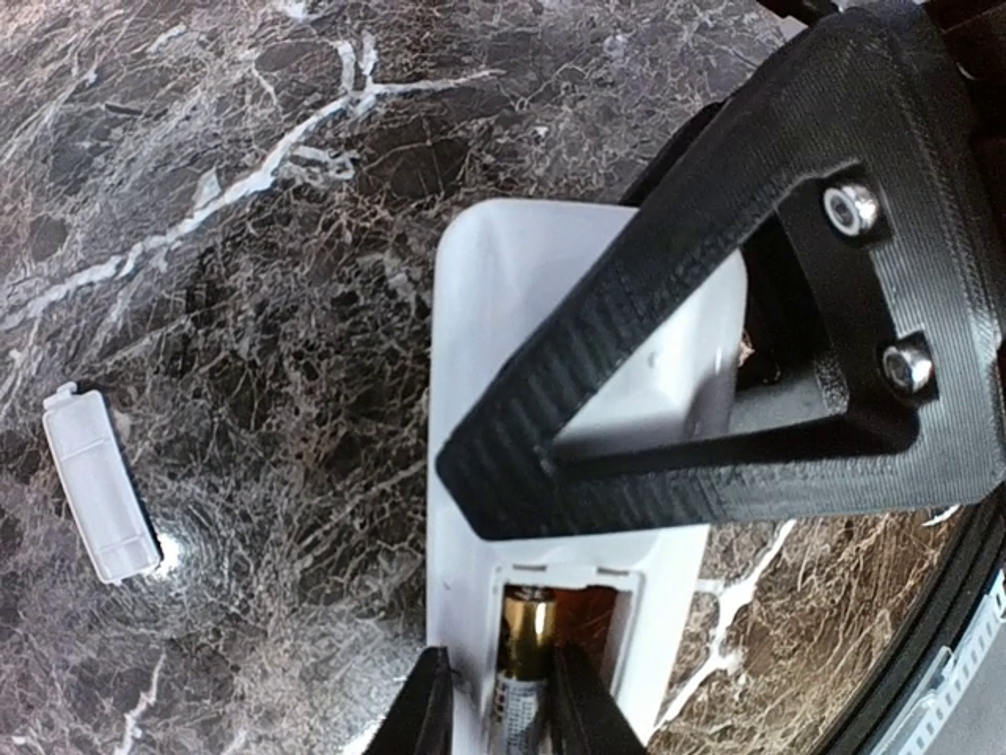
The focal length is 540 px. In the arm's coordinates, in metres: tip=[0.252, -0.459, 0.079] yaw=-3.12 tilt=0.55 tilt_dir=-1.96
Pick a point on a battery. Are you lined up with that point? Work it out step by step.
Battery: at (528, 606)
Spot straight below the gripper: (502, 665)
Error right in the image ≈ 0.001 m
Error up in the image ≈ 0.016 m
Image right, in the arm's axes = (cos(yaw), sin(yaw)) = (cos(-3.12), sin(-3.12)) = (-1.000, -0.022)
Image up, in the arm's axes = (-sin(yaw), cos(yaw)) = (0.022, -1.000)
Move = error right * image right + error up * image up = 0.001 * (-1.000, -0.022) + 0.016 * (0.022, -1.000) = (-0.001, -0.016) m
Goal = tip + move = (0.252, -0.459) + (-0.001, -0.016) = (0.251, -0.475) m
Distance to move = sqrt((-0.001)^2 + (-0.016)^2) = 0.016 m
Lined up (within 0.02 m)? 0.016 < 0.02, so yes
